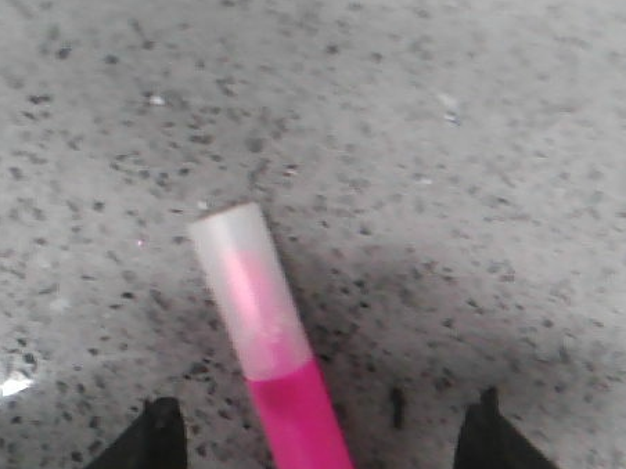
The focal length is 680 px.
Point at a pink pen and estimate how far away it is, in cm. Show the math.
Pixel: (233, 241)
Endpoints: (266, 430), (330, 406)
Span in pixels = sqrt((330 - 266)^2 + (430 - 406)^2) = 68 px
True span: about 1.4 cm
Depth = focal length * true span / span in pixels = 680 * 1.4 / 68 = 14.0 cm
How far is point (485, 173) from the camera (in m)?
0.163
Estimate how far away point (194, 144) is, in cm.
14.7
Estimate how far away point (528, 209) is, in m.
0.165
